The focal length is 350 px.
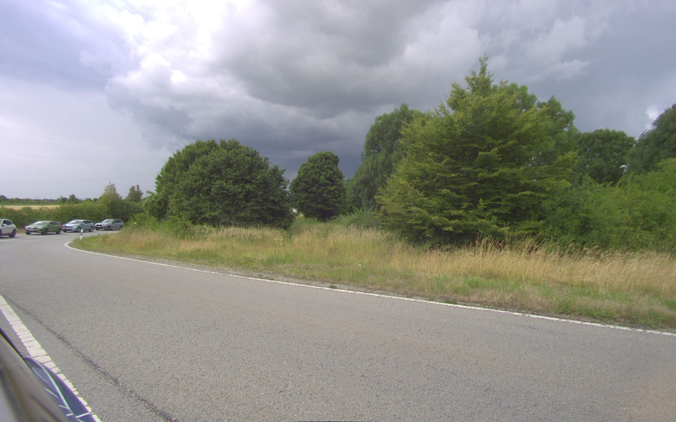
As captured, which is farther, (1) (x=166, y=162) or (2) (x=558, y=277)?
(1) (x=166, y=162)

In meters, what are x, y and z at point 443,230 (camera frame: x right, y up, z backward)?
(4.37, -0.80, -13.85)

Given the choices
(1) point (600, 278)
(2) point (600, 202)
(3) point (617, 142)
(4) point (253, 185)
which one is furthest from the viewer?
(3) point (617, 142)

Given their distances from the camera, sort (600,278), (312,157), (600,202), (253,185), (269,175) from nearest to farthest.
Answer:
(600,278), (600,202), (253,185), (269,175), (312,157)

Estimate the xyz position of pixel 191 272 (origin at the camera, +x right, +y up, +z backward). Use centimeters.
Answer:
(-397, -169, -984)

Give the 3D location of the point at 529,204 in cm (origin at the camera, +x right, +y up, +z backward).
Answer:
(670, 18, -1198)

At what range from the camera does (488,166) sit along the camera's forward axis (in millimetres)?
12638

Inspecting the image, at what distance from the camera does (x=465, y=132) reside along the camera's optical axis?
1162 centimetres

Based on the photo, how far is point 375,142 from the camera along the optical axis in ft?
83.5

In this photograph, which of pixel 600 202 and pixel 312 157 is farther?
pixel 312 157

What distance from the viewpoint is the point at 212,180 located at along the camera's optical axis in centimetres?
2489

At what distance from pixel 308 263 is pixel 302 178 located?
3850 cm

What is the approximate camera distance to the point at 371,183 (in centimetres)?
2481

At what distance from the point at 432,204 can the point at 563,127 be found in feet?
34.8

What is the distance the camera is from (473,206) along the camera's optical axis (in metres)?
14.3

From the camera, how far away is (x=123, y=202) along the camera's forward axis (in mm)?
65501

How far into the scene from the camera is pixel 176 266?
444 inches

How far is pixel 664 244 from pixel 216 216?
70.6 feet

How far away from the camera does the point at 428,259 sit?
10985mm

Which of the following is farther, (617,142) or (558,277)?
(617,142)

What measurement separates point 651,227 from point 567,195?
2.85m

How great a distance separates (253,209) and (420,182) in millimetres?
14132

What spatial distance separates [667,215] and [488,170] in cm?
580
